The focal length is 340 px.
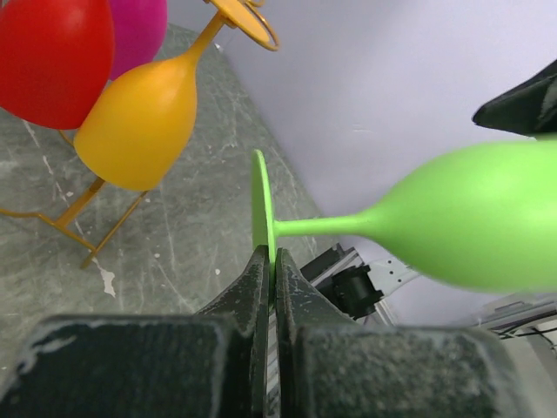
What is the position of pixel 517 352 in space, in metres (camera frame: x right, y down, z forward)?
(0.537, 0.316, 0.754)

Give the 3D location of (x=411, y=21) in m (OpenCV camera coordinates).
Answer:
(0.300, -0.426, 0.756)

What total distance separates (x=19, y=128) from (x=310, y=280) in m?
0.566

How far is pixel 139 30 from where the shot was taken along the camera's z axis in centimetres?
33.6

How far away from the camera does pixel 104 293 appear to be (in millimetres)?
417

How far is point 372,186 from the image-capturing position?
2.873 ft

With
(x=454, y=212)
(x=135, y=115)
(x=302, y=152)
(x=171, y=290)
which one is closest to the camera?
(x=454, y=212)

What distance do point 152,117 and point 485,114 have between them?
0.237 m

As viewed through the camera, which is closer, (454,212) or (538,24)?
(454,212)

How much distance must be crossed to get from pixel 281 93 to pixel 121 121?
764 mm

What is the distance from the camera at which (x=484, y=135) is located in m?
0.728

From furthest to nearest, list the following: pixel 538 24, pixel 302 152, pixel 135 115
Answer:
pixel 302 152
pixel 538 24
pixel 135 115

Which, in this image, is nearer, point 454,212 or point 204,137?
point 454,212

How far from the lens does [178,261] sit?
51.7 centimetres

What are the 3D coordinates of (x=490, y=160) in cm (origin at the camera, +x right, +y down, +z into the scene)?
(9.5, -2.3, 15.0)

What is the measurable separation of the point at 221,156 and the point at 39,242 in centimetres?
40.5

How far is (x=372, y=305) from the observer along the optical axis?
583mm

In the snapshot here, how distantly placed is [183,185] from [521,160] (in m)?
0.537

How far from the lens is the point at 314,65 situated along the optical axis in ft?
2.939

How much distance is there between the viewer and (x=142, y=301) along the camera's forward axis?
44.4 centimetres

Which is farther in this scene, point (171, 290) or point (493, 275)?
point (171, 290)

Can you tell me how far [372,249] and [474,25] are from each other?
55.5cm

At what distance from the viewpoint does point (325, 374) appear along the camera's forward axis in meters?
0.031
